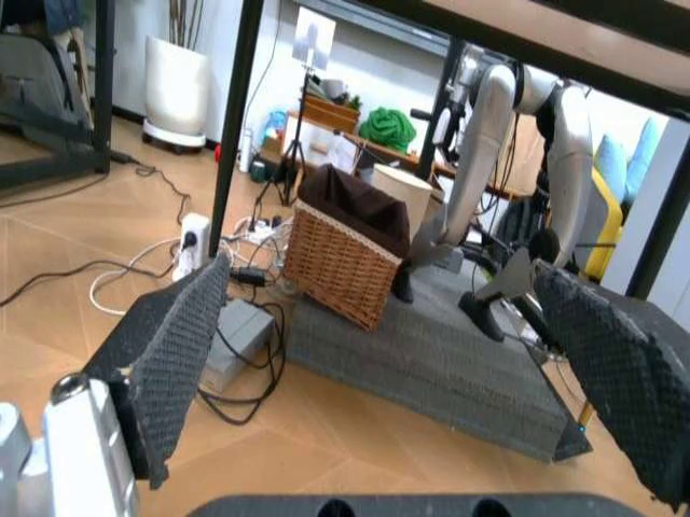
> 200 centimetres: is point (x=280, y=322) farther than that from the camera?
No
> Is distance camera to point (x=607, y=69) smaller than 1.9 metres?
Yes
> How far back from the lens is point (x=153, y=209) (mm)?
1514 millimetres
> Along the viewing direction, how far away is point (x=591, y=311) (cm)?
9.3 centimetres
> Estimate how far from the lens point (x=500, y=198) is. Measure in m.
2.337 metres
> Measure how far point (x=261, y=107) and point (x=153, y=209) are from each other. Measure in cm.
128.4 centimetres
